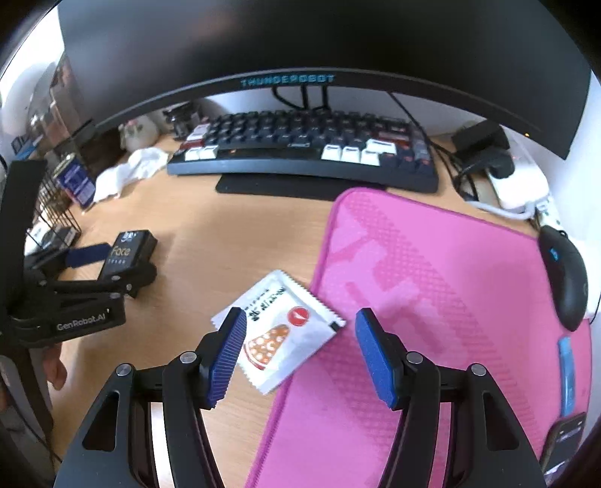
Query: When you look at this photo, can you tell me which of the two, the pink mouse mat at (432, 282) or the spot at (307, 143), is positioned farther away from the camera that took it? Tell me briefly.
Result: It would be the spot at (307, 143).
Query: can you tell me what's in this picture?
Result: a robot gripper with blue-tipped fingers reaches toward a small white packet on a wooden desk, with a pink mat, a keyboard, a mouse and a monitor around it, and another gripper on the left.
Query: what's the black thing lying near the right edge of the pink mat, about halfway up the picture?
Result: a computer mouse
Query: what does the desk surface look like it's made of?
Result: light wood
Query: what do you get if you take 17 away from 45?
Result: 28
